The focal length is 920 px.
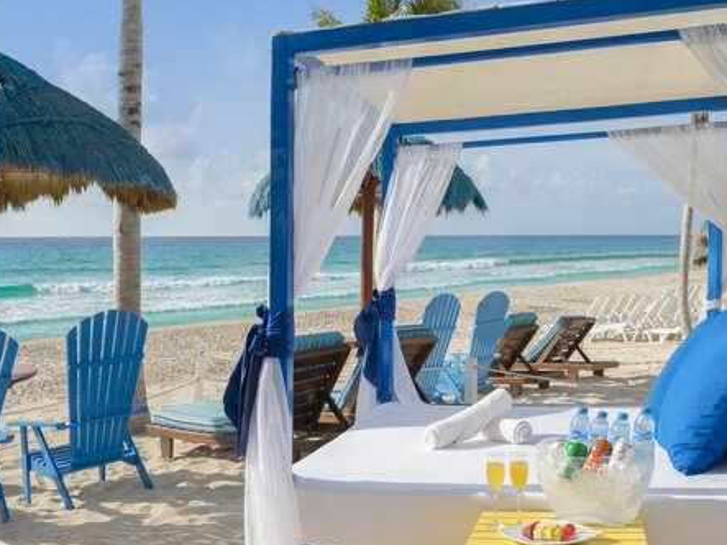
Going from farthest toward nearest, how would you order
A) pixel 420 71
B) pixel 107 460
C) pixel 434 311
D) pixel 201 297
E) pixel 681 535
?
pixel 201 297
pixel 434 311
pixel 107 460
pixel 420 71
pixel 681 535

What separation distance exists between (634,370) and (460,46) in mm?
7184

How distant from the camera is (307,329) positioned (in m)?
21.0

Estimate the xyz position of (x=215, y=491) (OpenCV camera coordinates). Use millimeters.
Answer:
(-828, 1227, 5214)

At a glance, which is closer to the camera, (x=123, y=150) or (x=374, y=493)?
(x=374, y=493)

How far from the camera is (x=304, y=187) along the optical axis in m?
3.51

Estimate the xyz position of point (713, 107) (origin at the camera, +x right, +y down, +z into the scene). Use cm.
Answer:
(203, -96, 535)

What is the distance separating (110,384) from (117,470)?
88cm

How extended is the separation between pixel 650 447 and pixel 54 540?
283cm

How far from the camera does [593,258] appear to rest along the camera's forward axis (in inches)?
2291

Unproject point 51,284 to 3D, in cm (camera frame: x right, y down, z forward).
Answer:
(-1184, 46, 3516)

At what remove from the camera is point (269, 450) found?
328 centimetres

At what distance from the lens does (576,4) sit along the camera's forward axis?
3.25 meters

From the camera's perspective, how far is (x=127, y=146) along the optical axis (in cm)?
559

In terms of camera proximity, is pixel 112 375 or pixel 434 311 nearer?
pixel 112 375

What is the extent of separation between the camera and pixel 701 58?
326 centimetres

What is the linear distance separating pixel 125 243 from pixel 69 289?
28.1 meters

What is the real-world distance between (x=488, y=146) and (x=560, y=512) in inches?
141

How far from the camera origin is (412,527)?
3156 mm

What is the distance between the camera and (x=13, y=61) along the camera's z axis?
548 centimetres

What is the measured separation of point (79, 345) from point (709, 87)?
3.73 meters

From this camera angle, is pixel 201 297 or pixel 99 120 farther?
pixel 201 297

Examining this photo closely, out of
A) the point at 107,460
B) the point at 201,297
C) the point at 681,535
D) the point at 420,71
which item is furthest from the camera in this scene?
the point at 201,297
